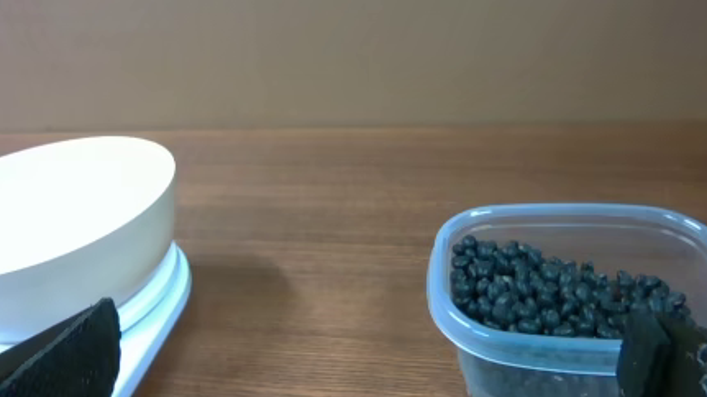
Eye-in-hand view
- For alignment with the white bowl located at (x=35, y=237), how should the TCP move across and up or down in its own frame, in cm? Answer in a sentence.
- The in-plane displacement from the gripper axis to the white bowl located at (x=35, y=237) amounts to 25.1 centimetres to the left and 15.2 centimetres down.
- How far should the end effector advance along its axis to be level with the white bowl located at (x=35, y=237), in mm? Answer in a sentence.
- Ignoring sideways offset, the white bowl located at (x=35, y=237) is ahead of the fingertips along the gripper's axis by 246 millimetres.
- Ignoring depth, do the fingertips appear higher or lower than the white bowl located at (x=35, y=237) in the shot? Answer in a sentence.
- In the shot, the fingertips appear lower than the white bowl located at (x=35, y=237).
